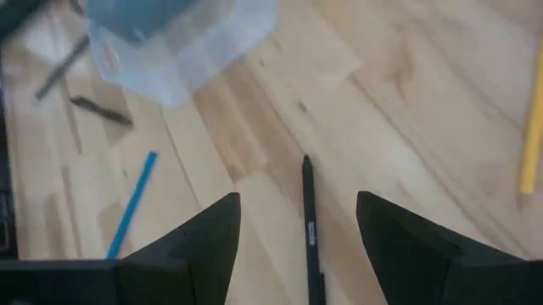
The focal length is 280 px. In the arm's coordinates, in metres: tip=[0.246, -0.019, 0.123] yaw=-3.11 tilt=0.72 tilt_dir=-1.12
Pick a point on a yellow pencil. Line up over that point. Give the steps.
Yellow pencil: pixel (529, 174)
Where the gripper would land: (341, 220)
Error right in the image: about 0.137 m
Error up in the image: about 0.030 m
Image right, in the arm's axes = (cos(yaw), sin(yaw)) = (cos(-3.11), sin(-3.11)) = (-1.000, -0.032)
Image up, in the arm's axes = (-sin(yaw), cos(yaw)) = (0.032, -1.000)
Move = error right * image right + error up * image up = 0.137 * (-1.000, -0.032) + 0.030 * (0.032, -1.000) = (-0.136, -0.034) m
Target = tip + move = (0.246, -0.019) + (-0.136, -0.034) = (0.110, -0.053) m
Distance to move = sqrt((-0.136)^2 + (-0.034)^2) = 0.140 m
Already lined up (within 0.02 m)? 0.140 >= 0.02, so no
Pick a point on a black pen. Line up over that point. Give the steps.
Black pen: pixel (316, 276)
Where the gripper would land: (341, 220)
Error right in the image: about -0.022 m
Error up in the image: about -0.045 m
Image right, in the arm's axes = (cos(yaw), sin(yaw)) = (cos(-3.11), sin(-3.11)) = (-1.000, -0.032)
Image up, in the arm's axes = (-sin(yaw), cos(yaw)) = (0.032, -1.000)
Move = error right * image right + error up * image up = -0.022 * (-1.000, -0.032) + (-0.045) * (0.032, -1.000) = (0.021, 0.046) m
Target = tip + move = (0.246, -0.019) + (0.021, 0.046) = (0.267, 0.027) m
Distance to move = sqrt(0.021^2 + 0.046^2) = 0.051 m
Already lined up (within 0.02 m)? 0.051 >= 0.02, so no
